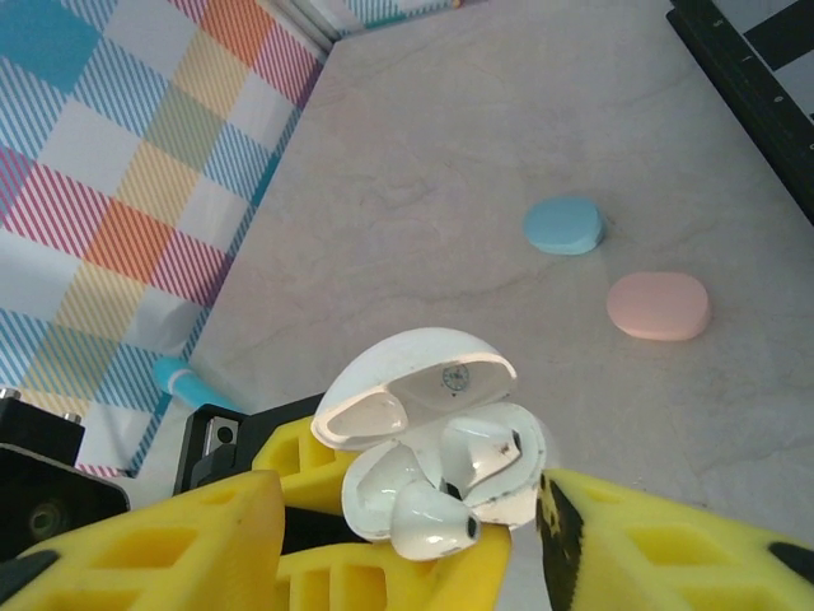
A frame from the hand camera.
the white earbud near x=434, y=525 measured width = 0.6 in
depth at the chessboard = 12.2 in
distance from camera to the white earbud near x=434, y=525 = 3.6 in
